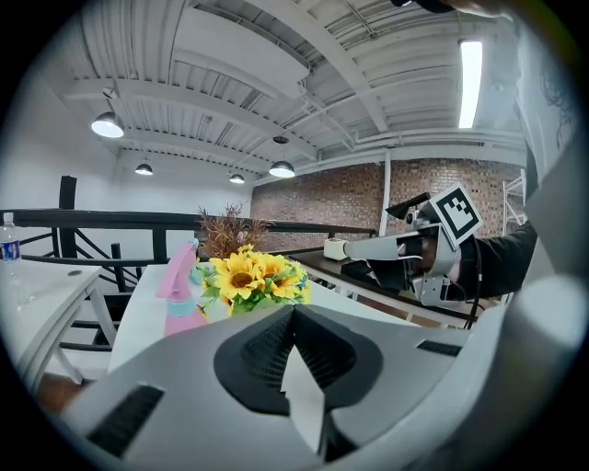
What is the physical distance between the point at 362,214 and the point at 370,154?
3.992ft

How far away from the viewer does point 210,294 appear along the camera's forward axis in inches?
8.65

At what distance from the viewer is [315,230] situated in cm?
119.1

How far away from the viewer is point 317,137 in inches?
103.03

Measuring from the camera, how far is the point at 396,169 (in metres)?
2.131

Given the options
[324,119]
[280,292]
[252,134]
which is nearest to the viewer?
[280,292]

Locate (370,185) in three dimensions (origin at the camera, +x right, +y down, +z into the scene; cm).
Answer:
(151.4, -100.3, 246.3)

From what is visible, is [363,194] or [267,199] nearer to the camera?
[363,194]

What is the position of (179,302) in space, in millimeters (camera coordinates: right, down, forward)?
(-105, 61, 100)

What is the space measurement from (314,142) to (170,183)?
425.8 centimetres

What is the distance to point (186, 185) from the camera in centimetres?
355.3

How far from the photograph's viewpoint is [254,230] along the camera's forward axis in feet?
1.274

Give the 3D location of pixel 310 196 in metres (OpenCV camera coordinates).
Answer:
(0.424, -1.009, 3.453)

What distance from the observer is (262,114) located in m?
2.025

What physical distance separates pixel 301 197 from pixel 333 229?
2.490 metres

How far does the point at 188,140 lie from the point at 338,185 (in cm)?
383.5

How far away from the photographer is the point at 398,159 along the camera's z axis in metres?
2.038

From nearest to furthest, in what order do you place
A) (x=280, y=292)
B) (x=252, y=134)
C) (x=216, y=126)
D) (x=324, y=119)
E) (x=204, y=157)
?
1. (x=280, y=292)
2. (x=324, y=119)
3. (x=216, y=126)
4. (x=252, y=134)
5. (x=204, y=157)

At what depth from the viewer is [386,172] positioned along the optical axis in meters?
2.149

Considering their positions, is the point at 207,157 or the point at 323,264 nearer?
the point at 323,264

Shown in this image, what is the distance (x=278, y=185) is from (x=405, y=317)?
4.459m

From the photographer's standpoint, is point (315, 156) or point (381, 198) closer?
point (381, 198)

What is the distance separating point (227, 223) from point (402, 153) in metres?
3.114
